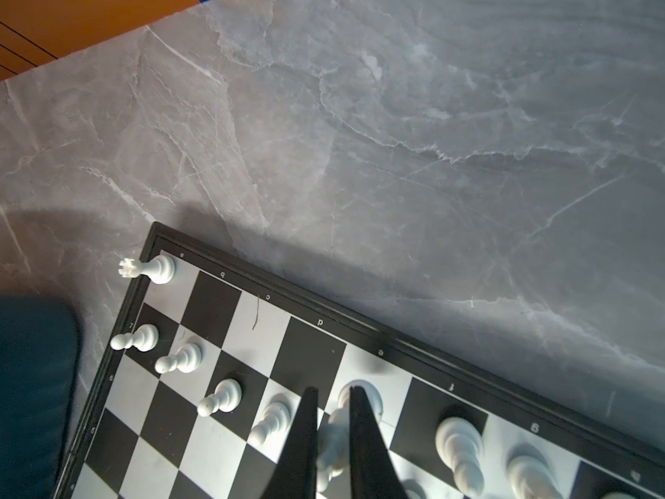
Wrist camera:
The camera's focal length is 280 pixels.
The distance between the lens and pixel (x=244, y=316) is 17.1 centimetres.
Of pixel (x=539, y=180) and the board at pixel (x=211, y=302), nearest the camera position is pixel (x=539, y=180).
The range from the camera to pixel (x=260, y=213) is 20.0 centimetres.
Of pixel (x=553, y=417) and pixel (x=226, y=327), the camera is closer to pixel (x=553, y=417).
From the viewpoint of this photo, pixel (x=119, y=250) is 23.6 centimetres away.
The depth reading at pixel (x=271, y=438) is 15.7 centimetres.
